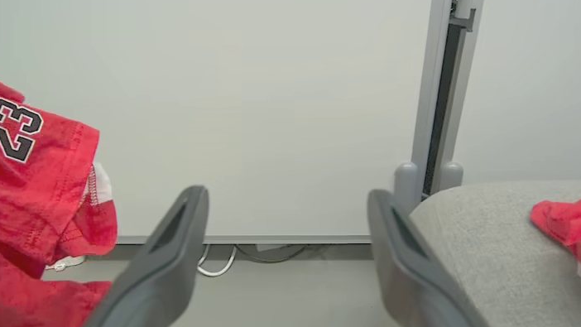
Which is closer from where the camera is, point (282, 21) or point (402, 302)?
point (402, 302)

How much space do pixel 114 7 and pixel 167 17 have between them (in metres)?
0.08

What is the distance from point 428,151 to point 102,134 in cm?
58.8

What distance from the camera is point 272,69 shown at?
2.210ft

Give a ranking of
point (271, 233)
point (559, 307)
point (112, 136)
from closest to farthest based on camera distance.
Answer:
point (559, 307) < point (112, 136) < point (271, 233)

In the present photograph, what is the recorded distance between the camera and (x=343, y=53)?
0.66 m

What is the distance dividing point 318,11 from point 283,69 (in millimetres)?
105

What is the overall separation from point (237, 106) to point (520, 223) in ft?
1.57

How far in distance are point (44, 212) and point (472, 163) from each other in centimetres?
69.7

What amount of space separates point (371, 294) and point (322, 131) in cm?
33.6

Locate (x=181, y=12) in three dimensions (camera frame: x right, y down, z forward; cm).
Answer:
(-17.0, -23.5, 63.6)

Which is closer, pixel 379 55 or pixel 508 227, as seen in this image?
pixel 508 227

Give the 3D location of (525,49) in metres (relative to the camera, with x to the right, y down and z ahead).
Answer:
(0.375, -0.183, 0.647)

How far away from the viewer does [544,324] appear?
0.27 metres

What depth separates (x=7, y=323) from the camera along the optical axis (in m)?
0.22

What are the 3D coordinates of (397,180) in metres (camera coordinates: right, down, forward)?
(0.199, 0.031, 0.758)

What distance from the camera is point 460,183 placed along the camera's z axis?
75.6 cm

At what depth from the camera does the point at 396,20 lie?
63.5cm

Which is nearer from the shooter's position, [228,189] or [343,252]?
[228,189]

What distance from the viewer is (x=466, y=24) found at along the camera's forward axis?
63.6 centimetres

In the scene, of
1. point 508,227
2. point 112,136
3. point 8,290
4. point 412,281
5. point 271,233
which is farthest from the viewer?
point 271,233

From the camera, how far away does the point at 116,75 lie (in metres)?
0.68

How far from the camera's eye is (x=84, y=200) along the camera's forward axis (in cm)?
26.5
